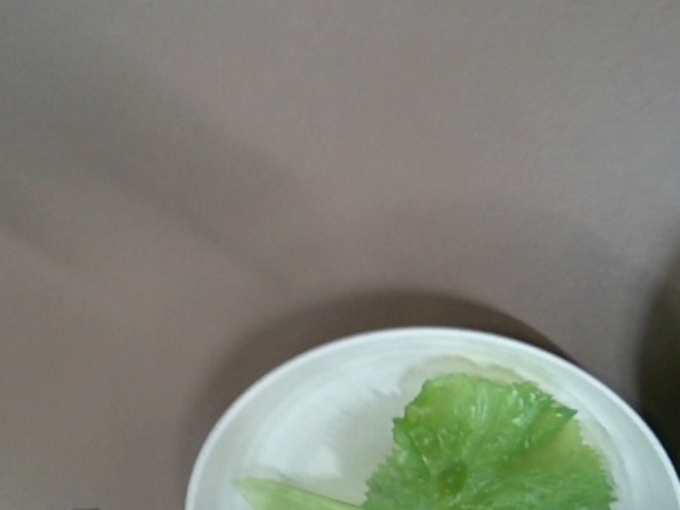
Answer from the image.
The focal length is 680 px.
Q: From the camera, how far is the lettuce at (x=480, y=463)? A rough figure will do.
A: 29cm
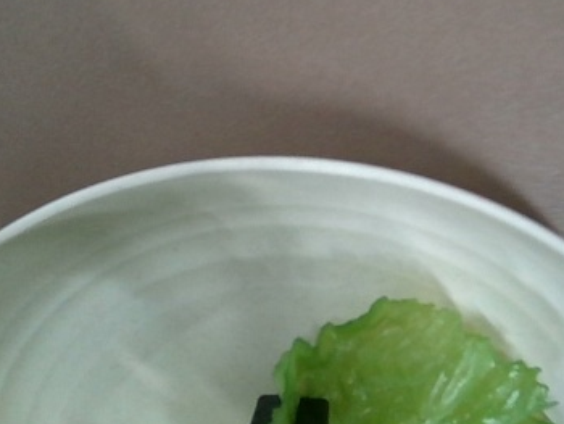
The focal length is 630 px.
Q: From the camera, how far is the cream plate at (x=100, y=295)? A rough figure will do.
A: 16cm
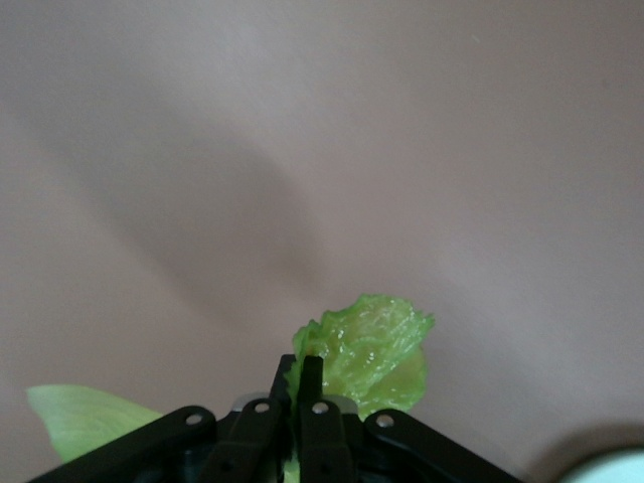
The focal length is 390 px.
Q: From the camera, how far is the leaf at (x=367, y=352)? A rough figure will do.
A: 17cm
